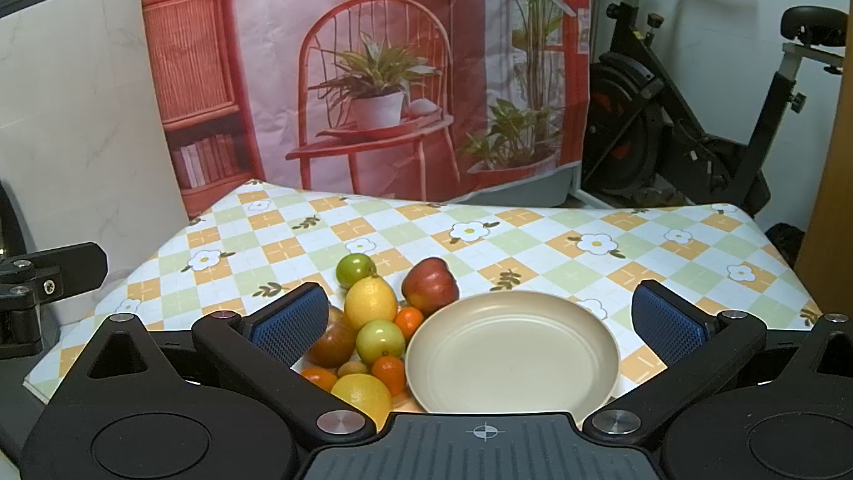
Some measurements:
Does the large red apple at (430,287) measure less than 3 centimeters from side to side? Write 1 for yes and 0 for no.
0
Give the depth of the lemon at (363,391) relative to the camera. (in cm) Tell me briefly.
About 34 centimeters.
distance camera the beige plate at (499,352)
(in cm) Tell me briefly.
Looks like 43 centimeters.
